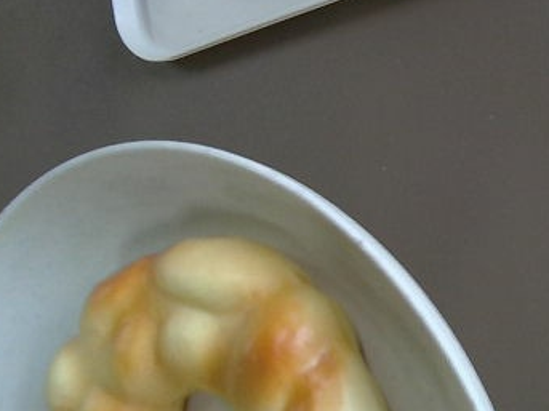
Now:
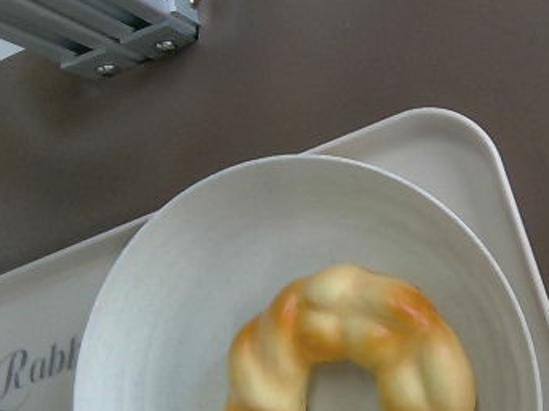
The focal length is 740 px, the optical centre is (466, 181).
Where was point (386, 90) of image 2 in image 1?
out of view
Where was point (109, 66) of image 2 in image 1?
out of view
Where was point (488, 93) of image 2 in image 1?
out of view
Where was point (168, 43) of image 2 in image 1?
out of view
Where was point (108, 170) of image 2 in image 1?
out of view
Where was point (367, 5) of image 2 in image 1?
out of view
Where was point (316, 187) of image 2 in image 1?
out of view
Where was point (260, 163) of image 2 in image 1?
out of view
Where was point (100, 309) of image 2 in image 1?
out of view
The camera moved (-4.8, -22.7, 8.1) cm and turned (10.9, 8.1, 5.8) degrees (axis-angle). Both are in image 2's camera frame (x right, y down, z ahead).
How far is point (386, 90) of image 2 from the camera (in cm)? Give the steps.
In image 1: out of view, so can't triangulate
Depth by eye ≈ 33.4 cm
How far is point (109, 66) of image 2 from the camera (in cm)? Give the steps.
In image 1: out of view, so can't triangulate
Depth by eye ≈ 35.8 cm
